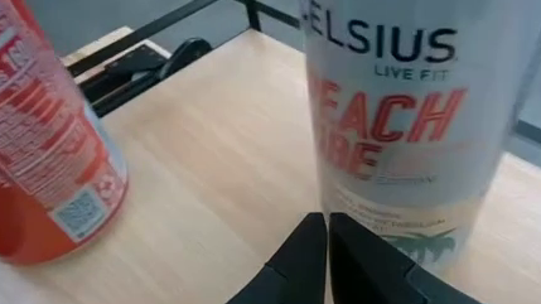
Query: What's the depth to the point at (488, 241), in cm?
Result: 15.1
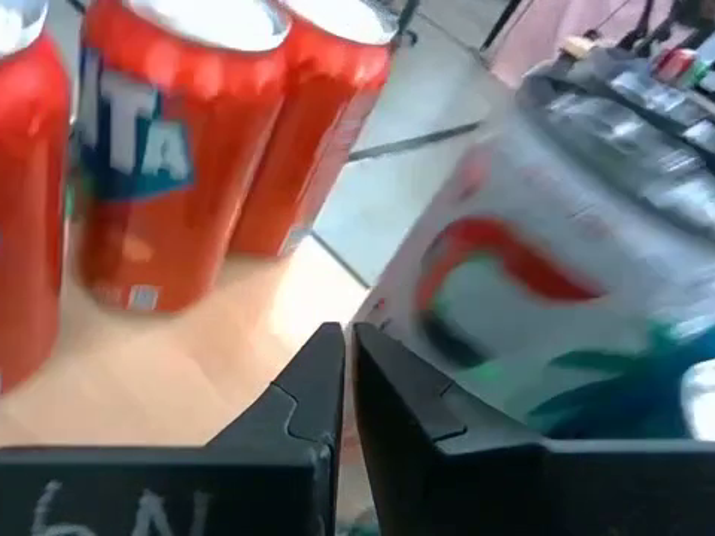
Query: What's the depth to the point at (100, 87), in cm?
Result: 12.8
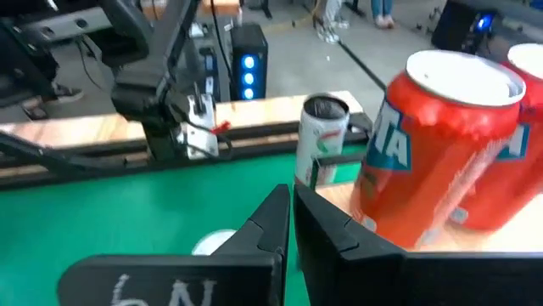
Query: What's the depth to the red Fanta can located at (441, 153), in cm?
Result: 12.5
